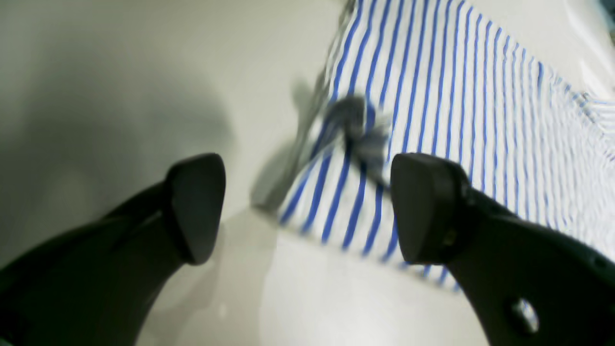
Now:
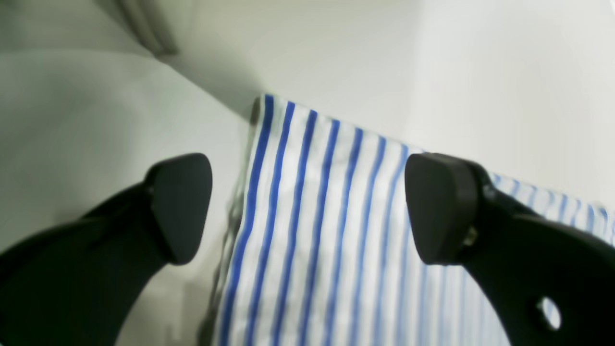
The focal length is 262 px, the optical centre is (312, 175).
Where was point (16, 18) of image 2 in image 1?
out of view
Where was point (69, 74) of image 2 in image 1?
out of view
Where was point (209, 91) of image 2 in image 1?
out of view
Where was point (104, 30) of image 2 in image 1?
out of view
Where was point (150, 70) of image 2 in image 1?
out of view
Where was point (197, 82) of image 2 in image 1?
out of view
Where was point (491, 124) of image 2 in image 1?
[490, 81]
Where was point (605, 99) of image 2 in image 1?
[552, 98]
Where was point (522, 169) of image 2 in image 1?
[510, 113]
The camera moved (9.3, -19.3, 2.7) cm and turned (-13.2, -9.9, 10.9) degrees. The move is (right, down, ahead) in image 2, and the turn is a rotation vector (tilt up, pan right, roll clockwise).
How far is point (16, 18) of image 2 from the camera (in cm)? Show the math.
Match in image 1: out of view, so can't triangulate
Estimated depth ≈ 17.9 cm
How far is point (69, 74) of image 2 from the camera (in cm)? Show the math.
Match in image 1: out of view, so can't triangulate
Estimated depth ≈ 17.8 cm
